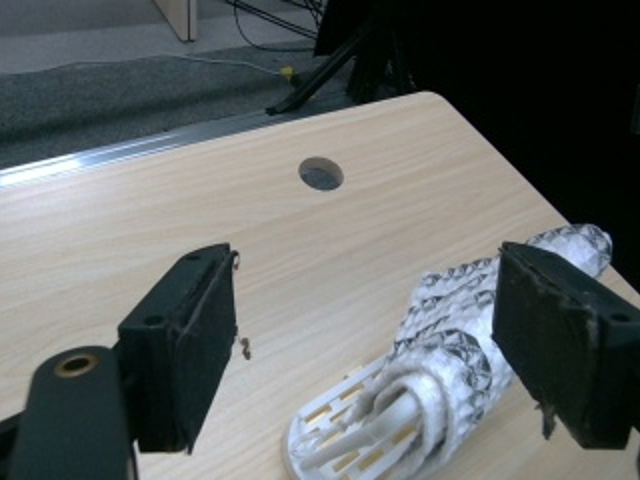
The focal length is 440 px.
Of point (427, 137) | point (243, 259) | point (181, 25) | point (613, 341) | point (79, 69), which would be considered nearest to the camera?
point (613, 341)

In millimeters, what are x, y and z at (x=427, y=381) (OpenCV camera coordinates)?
(37, 49, 150)

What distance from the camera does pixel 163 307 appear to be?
7.2 centimetres

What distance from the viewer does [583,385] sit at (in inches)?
2.63

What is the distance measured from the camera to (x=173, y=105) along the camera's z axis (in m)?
1.392

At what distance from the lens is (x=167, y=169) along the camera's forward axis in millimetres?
430

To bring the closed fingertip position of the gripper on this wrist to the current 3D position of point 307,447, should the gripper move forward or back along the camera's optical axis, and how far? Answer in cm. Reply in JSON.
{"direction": "forward", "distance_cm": 17.9}

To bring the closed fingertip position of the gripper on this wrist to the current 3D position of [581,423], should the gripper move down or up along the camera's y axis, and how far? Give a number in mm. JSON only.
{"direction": "down", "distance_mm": 22}

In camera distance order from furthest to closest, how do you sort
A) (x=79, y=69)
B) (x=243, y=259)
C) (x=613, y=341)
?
(x=79, y=69) → (x=243, y=259) → (x=613, y=341)

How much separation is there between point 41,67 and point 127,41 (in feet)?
0.978

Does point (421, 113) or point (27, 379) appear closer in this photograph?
point (27, 379)

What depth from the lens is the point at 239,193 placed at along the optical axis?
1.414 ft

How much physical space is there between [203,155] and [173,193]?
0.195 feet

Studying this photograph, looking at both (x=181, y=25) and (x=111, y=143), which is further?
(x=181, y=25)

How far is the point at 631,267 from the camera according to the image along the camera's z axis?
1056 mm

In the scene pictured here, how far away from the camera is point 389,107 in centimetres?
56.9

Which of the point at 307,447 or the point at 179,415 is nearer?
the point at 179,415

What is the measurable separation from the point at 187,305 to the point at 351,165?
0.430m

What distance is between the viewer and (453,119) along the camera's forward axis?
0.583 meters

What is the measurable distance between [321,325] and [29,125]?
4.039 feet

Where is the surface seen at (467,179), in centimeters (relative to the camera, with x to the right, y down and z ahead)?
(17.7, -7.3, 51.8)

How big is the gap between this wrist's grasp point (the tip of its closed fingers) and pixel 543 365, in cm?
4.8

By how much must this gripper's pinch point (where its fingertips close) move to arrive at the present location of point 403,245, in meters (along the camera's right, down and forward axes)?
(0.071, -0.002, 0.324)

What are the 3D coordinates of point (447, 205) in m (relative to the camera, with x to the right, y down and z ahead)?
(0.143, -0.039, 0.485)

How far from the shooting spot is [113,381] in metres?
0.062

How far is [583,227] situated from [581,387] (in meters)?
0.175
